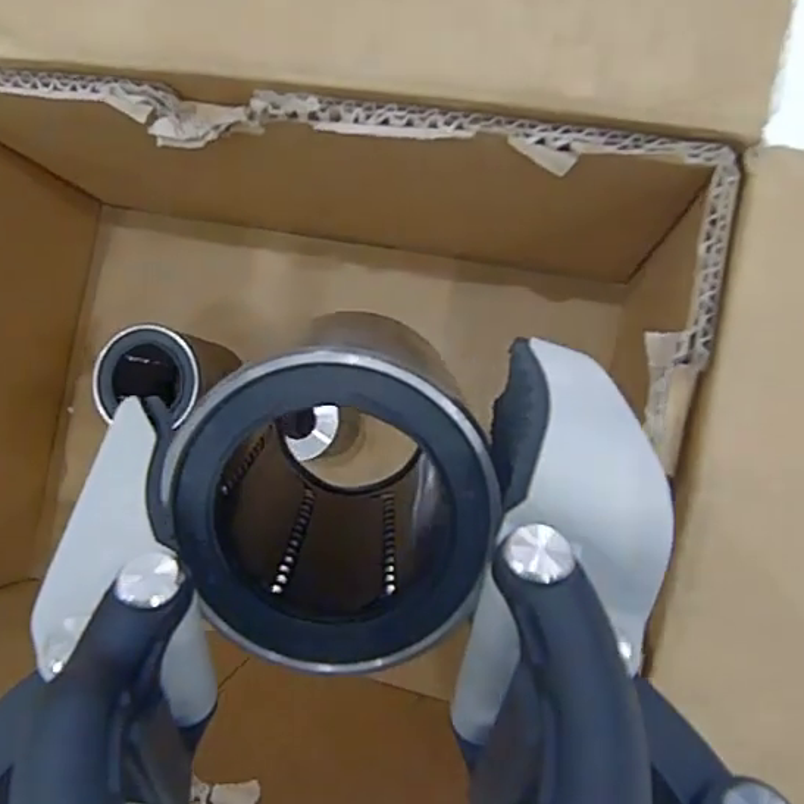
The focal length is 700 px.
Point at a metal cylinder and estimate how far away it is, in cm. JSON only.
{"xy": [332, 541], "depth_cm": 12.6}
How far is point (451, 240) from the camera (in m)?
0.320
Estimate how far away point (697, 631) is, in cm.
18.2
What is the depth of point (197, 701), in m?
0.091
